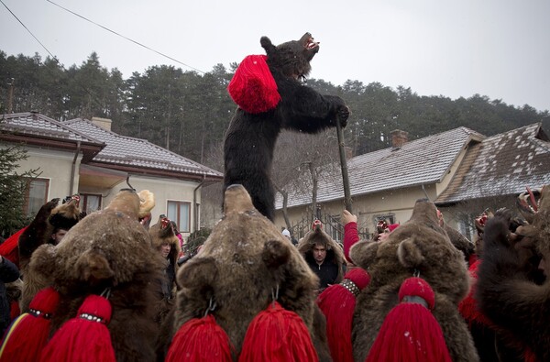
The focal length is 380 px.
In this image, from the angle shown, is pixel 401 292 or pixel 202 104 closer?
pixel 401 292

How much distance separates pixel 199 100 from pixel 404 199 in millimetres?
22084

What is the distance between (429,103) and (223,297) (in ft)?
160

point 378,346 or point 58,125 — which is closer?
point 378,346

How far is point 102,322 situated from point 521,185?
17743mm

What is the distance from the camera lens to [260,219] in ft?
6.64

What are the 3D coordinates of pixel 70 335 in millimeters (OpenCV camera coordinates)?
(-865, 654, 1587)

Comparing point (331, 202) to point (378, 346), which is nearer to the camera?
point (378, 346)

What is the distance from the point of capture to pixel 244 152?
2.91 meters

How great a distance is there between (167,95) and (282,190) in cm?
1932

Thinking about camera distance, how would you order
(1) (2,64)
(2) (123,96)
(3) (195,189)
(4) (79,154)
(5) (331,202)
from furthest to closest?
(2) (123,96) > (1) (2,64) > (5) (331,202) > (3) (195,189) > (4) (79,154)

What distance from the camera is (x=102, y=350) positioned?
1588 millimetres

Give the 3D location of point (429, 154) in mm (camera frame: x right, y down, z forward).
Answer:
(8349, -1437, 20312)

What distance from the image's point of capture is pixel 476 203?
15.1 metres

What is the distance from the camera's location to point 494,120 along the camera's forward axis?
36.1 metres

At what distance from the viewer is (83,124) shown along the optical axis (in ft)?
66.0

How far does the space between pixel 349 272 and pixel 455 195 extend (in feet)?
55.3

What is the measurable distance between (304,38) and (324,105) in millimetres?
696

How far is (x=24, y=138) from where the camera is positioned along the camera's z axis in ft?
41.7

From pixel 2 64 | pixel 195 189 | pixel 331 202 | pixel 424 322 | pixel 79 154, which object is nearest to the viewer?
pixel 424 322

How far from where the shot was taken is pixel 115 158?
1628cm

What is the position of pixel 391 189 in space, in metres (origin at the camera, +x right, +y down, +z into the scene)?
(5.86, 0.41, 18.83)

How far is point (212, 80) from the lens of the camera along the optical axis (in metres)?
34.9
